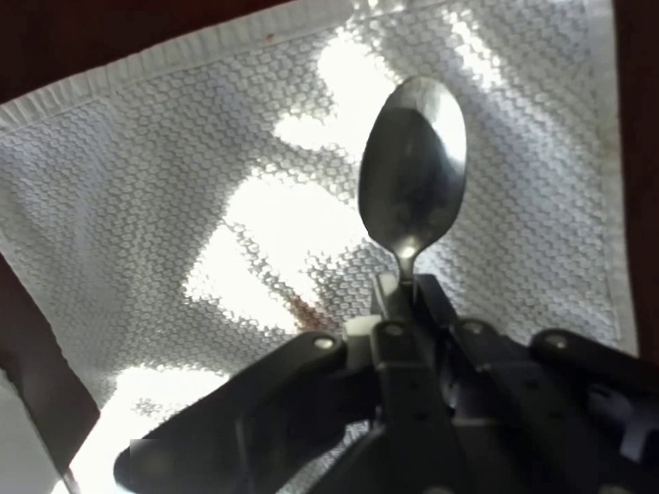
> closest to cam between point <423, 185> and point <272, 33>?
Point <423, 185>, by the look of it.
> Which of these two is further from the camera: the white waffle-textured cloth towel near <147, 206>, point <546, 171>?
I'd go with the white waffle-textured cloth towel near <147, 206>.
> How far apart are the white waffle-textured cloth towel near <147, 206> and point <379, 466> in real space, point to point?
About 18.3 centimetres apart.
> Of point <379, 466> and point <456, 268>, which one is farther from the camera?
I'd go with point <456, 268>.
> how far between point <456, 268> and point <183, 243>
Best guess: 12.6 centimetres.
